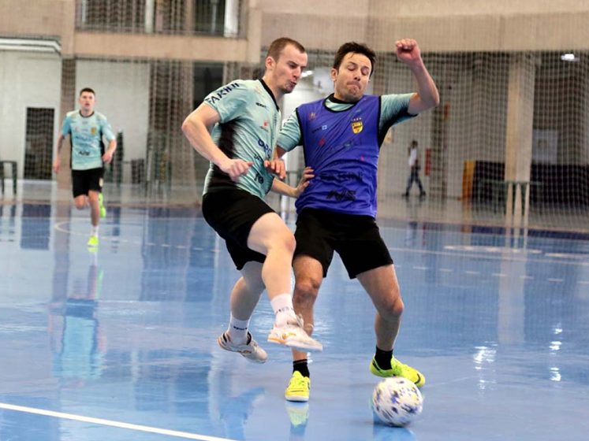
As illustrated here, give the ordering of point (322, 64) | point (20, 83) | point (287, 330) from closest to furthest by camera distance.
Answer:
1. point (287, 330)
2. point (322, 64)
3. point (20, 83)

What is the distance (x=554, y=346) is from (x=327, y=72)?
3449 cm

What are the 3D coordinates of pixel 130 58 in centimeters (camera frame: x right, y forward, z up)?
(-495, 3345, 489)

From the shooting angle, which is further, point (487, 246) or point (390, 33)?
point (390, 33)

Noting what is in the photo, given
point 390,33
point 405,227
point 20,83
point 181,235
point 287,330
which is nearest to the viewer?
point 287,330

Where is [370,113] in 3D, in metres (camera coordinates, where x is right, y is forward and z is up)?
(0.45, 6.56, 0.63)

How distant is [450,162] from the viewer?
1701 inches

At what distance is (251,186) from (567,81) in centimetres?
3508

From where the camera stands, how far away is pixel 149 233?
62.4 ft

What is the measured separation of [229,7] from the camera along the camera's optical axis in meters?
34.0

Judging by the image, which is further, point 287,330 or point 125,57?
point 125,57

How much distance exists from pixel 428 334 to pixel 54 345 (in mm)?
3074

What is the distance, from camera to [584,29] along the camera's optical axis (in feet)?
94.5

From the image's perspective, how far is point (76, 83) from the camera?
44823mm

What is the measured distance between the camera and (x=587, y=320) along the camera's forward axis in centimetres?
1042

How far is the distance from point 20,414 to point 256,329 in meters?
3.52

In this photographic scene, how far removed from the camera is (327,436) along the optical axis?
5.40 metres

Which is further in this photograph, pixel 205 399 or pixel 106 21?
pixel 106 21

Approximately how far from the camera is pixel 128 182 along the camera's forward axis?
44.7 meters

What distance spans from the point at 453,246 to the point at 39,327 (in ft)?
37.0

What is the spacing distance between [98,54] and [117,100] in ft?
40.1

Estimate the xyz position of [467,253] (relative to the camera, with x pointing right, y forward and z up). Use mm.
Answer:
(2743, 17494, -530)

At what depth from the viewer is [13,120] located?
4672 centimetres
